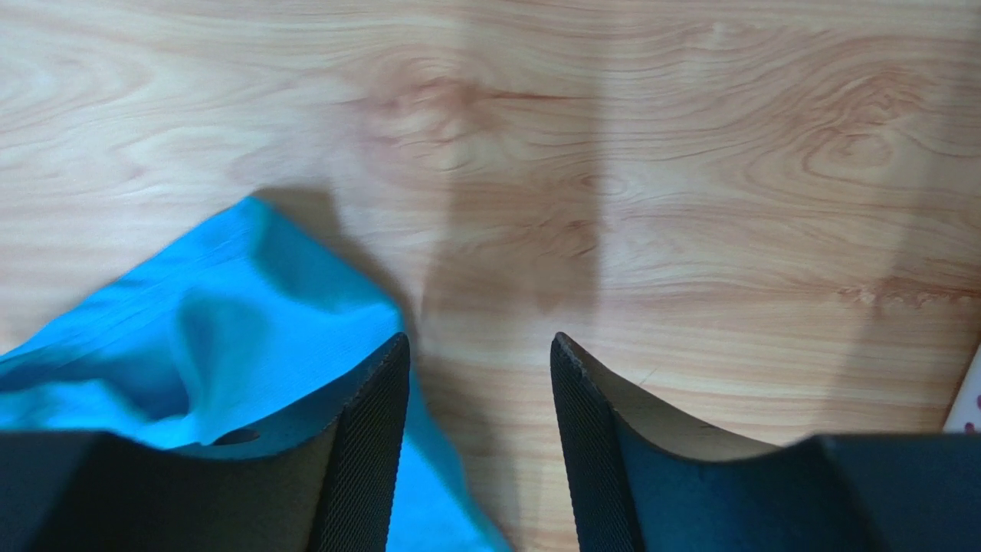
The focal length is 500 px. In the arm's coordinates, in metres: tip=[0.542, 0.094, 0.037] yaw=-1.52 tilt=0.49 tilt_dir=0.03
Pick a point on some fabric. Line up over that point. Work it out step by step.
Fabric: pixel (243, 319)
Spot straight below the gripper: (482, 312)
Gap right in the picture: about -0.077 m
Gap up in the picture: about -0.001 m
Picture right, in the arm's axes = (cos(yaw), sin(yaw)) = (cos(-1.52), sin(-1.52)) = (0.051, -0.999)
Picture up, in the arm's axes = (-sin(yaw), cos(yaw)) = (0.999, 0.051)
Move = gap right * picture right + gap up * picture up = -0.077 * (0.051, -0.999) + (-0.001) * (0.999, 0.051) = (-0.005, 0.077) m
Goal = tip + move = (0.542, 0.094) + (-0.005, 0.077) = (0.537, 0.171) m
Distance to move = sqrt((-0.005)^2 + 0.077^2) = 0.077 m
Lined up before the move (within 0.02 m)? 0.077 >= 0.02, so no
